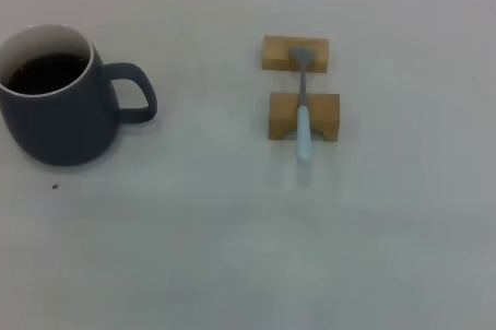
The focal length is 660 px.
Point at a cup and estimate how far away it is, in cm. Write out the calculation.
Pixel: (68, 125)
Opposite edges: (8, 128), (103, 63)
Span in pixels = sqrt((103 - 8)**2 + (128 - 63)**2) = 115 px
Real span ~ 9.4 cm
Depth = focal length * real span / span in pixels = 660 * 9.4 / 115 = 53.9 cm
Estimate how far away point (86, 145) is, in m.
0.55
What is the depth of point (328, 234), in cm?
53.4
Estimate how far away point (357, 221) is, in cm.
54.1
